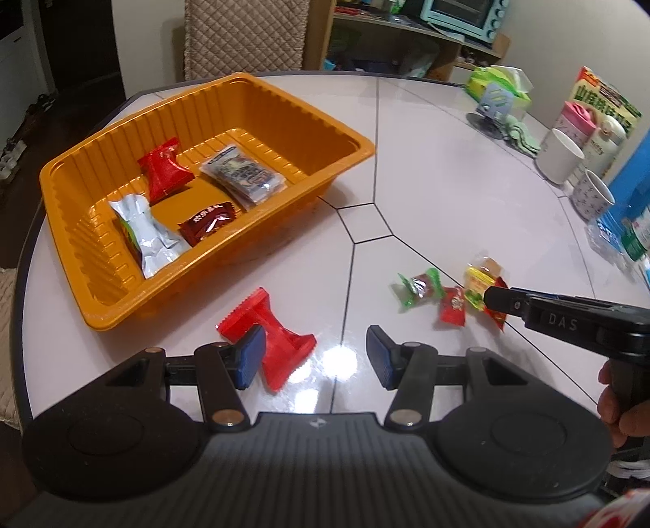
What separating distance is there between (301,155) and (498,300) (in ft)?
0.80

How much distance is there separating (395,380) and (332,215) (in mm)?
221

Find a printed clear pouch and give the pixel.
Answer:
[244, 177]

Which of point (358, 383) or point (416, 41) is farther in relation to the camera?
point (416, 41)

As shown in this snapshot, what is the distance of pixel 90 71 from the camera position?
5.687 feet

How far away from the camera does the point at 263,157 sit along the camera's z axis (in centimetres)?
33.2

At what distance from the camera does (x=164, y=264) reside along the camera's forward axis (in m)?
0.22

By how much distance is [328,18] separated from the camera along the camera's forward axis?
2.410 ft

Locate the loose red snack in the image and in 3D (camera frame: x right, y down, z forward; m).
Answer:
(284, 345), at (-0.022, 0.060, 0.198)

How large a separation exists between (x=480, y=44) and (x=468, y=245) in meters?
1.35

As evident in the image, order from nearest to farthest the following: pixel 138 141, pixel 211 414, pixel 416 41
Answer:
pixel 211 414 → pixel 138 141 → pixel 416 41

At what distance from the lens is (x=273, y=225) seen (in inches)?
10.50

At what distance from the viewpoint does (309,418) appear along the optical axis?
0.199ft

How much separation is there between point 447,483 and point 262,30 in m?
1.17

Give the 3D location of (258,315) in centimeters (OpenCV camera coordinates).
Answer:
(-4.2, 4.1, 20.7)

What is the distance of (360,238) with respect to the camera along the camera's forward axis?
0.954 feet

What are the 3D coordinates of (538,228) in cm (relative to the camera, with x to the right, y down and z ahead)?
(32.3, -4.2, 35.7)

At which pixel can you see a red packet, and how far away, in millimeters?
[165, 171], 264 millimeters

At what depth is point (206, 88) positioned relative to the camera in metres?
0.30

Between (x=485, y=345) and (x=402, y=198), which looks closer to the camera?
(x=485, y=345)

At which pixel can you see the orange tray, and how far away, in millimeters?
(358, 146), 270 millimeters
